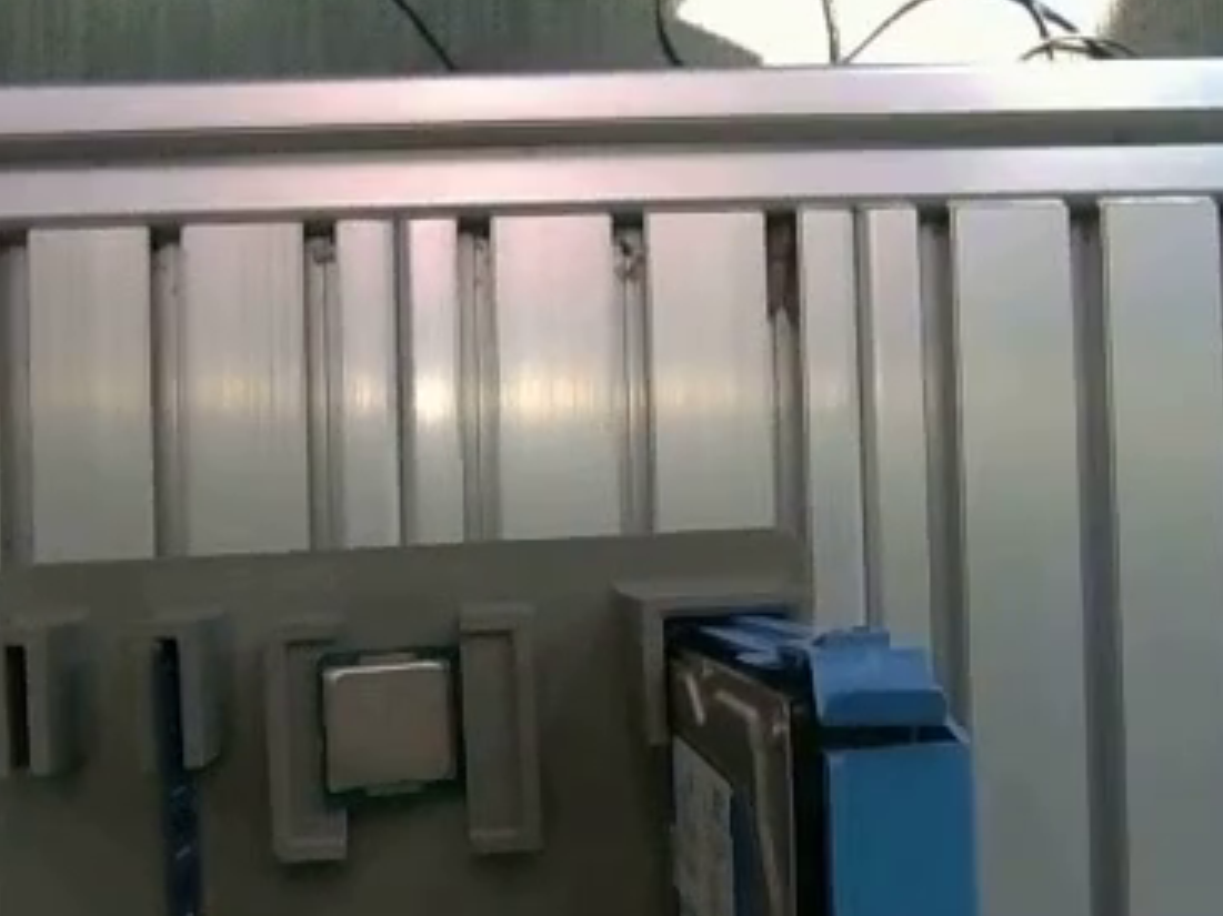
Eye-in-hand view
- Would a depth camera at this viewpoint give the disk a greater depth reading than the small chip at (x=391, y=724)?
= no
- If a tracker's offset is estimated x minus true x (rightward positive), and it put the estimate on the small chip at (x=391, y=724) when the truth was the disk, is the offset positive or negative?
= negative
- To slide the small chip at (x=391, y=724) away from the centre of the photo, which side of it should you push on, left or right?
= right
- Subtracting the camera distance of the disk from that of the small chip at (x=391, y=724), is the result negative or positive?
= positive
